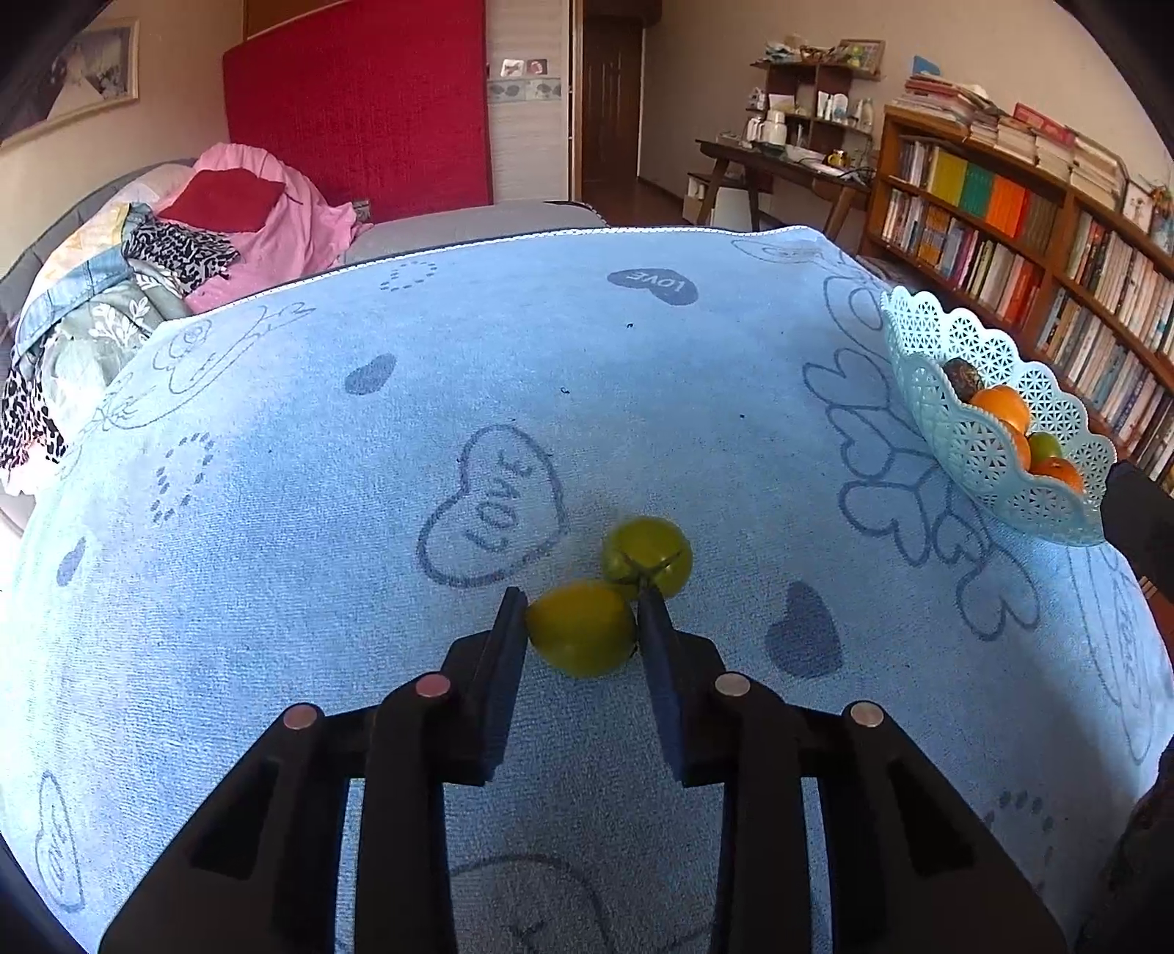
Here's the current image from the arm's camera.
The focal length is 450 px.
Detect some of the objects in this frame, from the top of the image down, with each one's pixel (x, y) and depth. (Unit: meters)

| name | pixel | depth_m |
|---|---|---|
| wooden desk | [844, 194] | 1.198 |
| pink blanket | [303, 235] | 1.194 |

